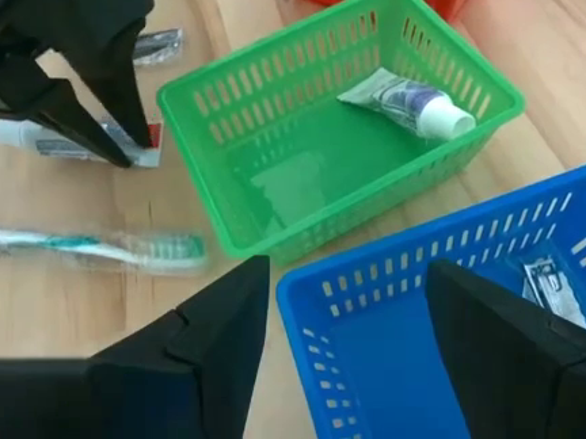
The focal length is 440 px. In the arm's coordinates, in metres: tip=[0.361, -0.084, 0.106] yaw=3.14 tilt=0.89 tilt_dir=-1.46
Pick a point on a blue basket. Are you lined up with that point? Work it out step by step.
Blue basket: at (563, 289)
Going straight down, the gripper lands at: (370, 355)
Gap right in the image ≈ 0.090 m
Gap up in the image ≈ 0.025 m
Image right, in the arm's axes = (cos(yaw), sin(yaw)) = (cos(3.14), sin(3.14)) = (-1.000, 0.002)
Image up, in the arm's axes = (-sin(yaw), cos(yaw)) = (-0.002, -1.000)
Move = gap right × image right + gap up × image up = 0.090 × (-1.000, 0.002) + 0.025 × (-0.002, -1.000) = (-0.090, -0.025) m
Goal = tip + move = (0.361, -0.084) + (-0.090, -0.025) = (0.271, -0.109) m
Distance to move = √((-0.090)² + (-0.025)²) = 0.093 m
Lined up (within 0.02 m)? 0.093 ≥ 0.02, so no
